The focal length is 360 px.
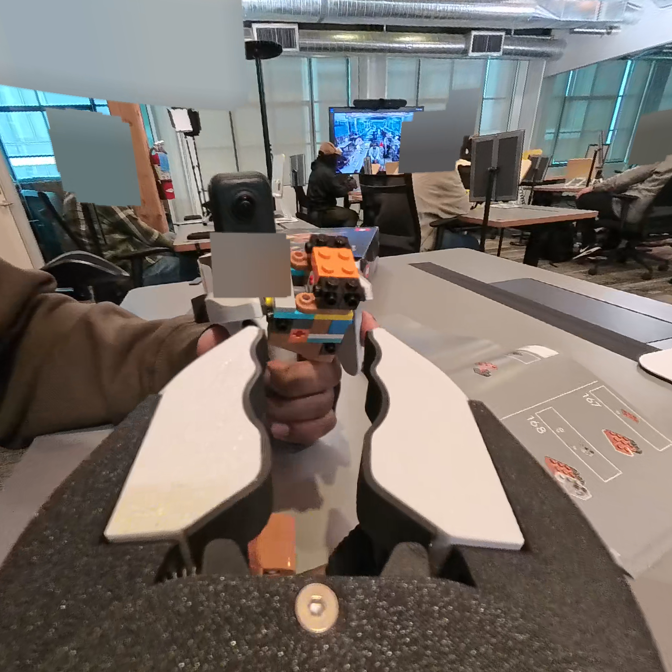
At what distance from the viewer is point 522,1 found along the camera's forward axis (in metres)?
4.988

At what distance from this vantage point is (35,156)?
3.822 m

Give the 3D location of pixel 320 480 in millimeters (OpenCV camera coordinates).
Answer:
(-12, 101, 243)

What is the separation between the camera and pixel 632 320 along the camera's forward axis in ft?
1.562

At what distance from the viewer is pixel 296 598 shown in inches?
1.92

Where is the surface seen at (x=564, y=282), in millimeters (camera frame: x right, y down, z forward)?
(377, -84, 632)

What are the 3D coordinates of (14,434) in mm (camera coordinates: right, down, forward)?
(-281, 88, 294)

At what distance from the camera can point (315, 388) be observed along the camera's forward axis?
0.728 feet

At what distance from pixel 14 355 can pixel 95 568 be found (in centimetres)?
33.0

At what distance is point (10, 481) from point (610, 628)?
34.4cm

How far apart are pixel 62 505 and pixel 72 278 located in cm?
51.0

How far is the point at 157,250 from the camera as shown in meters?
1.753

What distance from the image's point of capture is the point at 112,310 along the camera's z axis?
329mm

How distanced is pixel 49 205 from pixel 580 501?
83.61 inches

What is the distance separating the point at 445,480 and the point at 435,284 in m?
0.602

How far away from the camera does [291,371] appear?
21.8 cm

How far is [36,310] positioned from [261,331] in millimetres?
297

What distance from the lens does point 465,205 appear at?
8.217 ft
